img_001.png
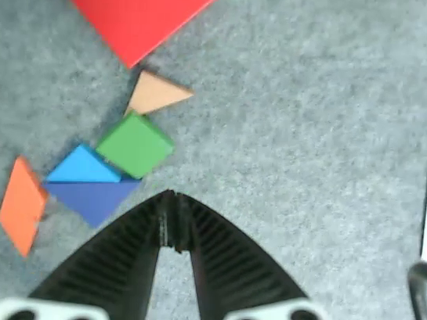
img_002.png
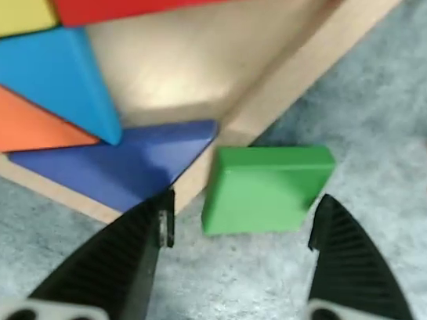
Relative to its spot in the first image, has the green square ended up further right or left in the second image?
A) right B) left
A) right
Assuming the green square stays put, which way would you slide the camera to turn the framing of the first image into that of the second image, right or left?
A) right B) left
B) left
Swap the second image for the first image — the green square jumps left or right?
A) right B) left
B) left
